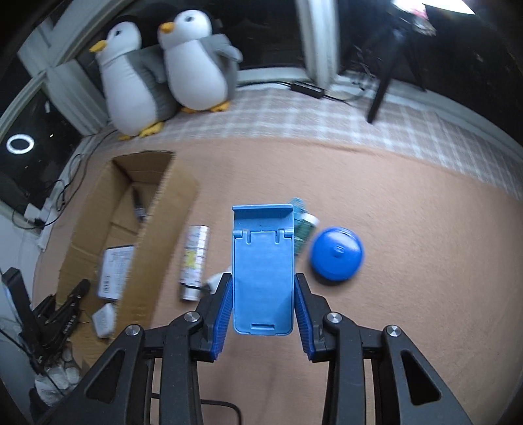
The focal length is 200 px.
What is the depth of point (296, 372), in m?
0.149
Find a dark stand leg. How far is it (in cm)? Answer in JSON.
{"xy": [382, 88], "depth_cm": 19.4}
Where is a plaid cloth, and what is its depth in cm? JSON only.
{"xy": [327, 121], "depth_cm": 25.8}
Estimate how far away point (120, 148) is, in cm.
36.4
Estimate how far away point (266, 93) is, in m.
0.315
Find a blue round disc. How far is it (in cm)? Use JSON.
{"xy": [337, 253], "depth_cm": 17.0}
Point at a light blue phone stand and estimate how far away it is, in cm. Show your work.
Pixel: (262, 262)
Edge pixels: (232, 269), (294, 269)
Size in pixels = 294 - 232 = 62 px
Real size ≈ 3.5 cm
Distance = focal length * real size / size in pixels = 200 * 3.5 / 62 = 11.3 cm
